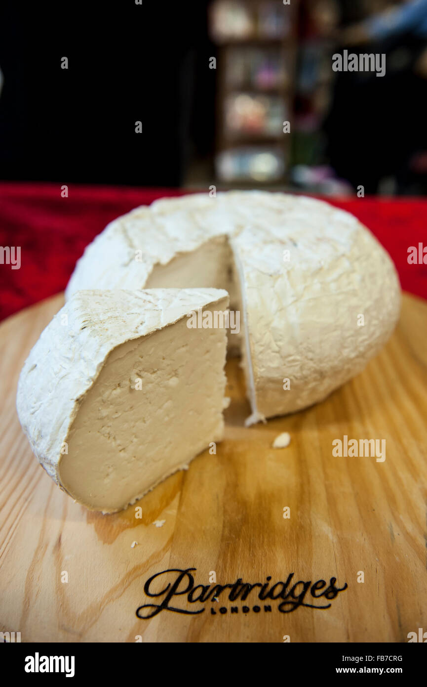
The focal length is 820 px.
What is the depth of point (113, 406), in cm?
38.8
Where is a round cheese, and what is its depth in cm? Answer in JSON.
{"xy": [267, 281], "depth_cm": 43.9}
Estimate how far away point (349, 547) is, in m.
0.397
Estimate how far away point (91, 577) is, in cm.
37.9
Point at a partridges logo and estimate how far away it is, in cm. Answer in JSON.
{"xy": [235, 594], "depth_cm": 37.4}
